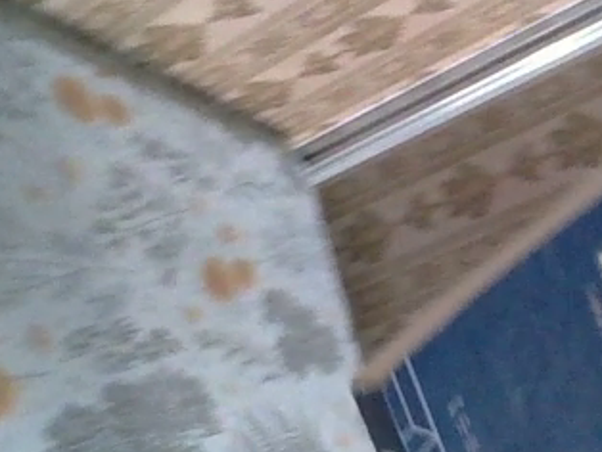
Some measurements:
Would you say the point at column 206, row 435 or the point at column 363, row 136 is farther from the camera?
point at column 363, row 136
whats closer to the camera the point at column 572, row 328 or the point at column 98, row 75
point at column 572, row 328
Is the point at column 593, row 246 at a shallower depth than the point at column 378, row 129?
Yes
Give me the range from the camera to the point at column 135, row 349. [metres]
0.530
